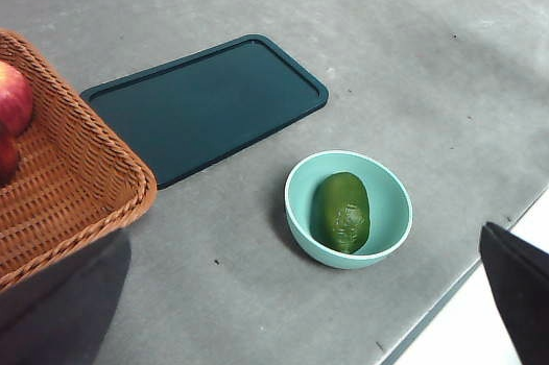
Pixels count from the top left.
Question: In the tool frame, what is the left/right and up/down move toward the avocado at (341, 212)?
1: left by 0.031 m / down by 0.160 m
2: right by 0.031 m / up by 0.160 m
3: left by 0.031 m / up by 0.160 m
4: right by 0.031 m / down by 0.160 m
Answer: 4

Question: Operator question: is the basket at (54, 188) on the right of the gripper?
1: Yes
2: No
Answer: 2

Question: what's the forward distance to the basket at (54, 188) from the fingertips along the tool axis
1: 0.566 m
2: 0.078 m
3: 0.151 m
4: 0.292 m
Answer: 4

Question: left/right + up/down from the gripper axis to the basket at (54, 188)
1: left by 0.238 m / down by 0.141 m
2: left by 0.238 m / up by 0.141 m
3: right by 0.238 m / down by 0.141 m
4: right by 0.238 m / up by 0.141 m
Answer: 1

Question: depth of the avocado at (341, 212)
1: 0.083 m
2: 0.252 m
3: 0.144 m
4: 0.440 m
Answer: 4

